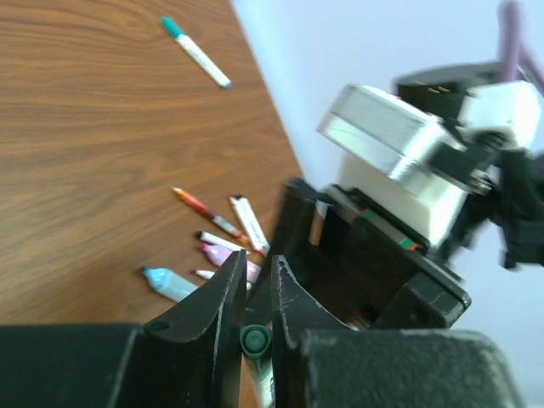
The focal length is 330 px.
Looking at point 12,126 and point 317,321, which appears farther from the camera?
point 12,126

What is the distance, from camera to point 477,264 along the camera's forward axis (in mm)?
577

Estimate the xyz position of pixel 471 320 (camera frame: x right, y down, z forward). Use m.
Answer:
(0.361, 0.213, 0.611)

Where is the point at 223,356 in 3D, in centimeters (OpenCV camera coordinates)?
(-1.3, 3.7, 8.0)

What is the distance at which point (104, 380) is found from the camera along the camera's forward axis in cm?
3.2

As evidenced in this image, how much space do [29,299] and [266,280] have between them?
0.614 feet

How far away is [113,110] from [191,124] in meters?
0.104

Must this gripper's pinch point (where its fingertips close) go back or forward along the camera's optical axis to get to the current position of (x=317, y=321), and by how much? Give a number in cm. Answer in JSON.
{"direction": "back", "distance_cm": 7.1}

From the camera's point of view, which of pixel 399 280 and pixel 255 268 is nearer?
pixel 399 280

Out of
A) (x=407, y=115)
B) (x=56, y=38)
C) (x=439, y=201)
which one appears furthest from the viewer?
(x=56, y=38)

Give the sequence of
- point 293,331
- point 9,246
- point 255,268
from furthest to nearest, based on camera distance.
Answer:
point 255,268 > point 9,246 > point 293,331

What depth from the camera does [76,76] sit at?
320 mm

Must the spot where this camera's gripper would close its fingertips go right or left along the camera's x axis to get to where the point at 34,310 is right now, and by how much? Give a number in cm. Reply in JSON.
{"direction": "left", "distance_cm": 17.2}

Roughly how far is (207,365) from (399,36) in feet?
1.974

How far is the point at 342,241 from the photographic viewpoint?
0.180m

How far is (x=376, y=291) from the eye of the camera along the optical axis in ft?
0.555

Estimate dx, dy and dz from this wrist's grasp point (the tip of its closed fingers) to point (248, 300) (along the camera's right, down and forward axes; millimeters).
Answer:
(-8, 29, 42)

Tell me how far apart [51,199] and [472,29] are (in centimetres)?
58.1

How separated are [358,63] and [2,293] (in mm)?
574

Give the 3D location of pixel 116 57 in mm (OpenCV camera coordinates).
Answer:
(-179, -166, 364)

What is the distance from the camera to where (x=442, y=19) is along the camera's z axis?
19.67 inches

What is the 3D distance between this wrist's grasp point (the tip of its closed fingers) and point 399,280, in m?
0.066

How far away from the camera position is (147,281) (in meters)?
0.319

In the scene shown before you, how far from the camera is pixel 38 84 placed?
29.0 cm

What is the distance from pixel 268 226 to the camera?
494 mm

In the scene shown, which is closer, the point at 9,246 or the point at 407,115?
the point at 407,115

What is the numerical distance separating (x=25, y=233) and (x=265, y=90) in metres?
0.454
